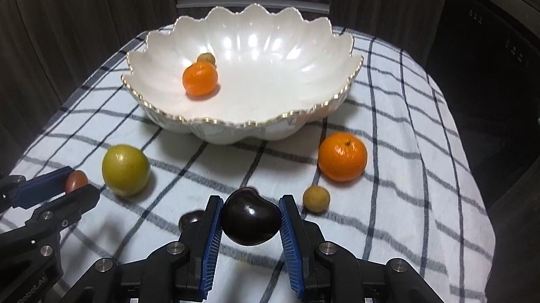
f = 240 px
[request] Is a right pan the correct fix for the checked cloth at (415,205) being off-centre? Answer in JSON.
[reply] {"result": "yes"}
[request] Would tapping the checked cloth at (415,205) from the left move it closer to the middle of the image? Answer in JSON.
[reply] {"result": "no"}
[request] Would the dark glossy plum at (250,220) need a longer hook than the small tan fruit at (316,198) to pull it in to the camera? Answer in JSON.
[reply] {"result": "no"}
